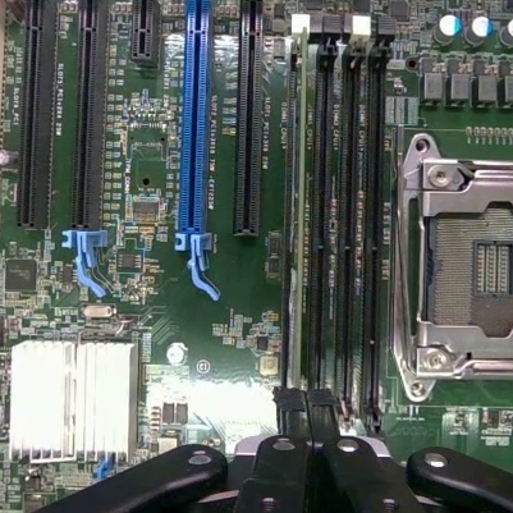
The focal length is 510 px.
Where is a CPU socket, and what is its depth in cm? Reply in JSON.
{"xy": [499, 301], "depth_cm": 19.3}
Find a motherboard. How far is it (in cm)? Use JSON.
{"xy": [237, 154], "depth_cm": 19.5}
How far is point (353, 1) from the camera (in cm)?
19.9
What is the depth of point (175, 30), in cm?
19.8
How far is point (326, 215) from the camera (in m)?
0.194
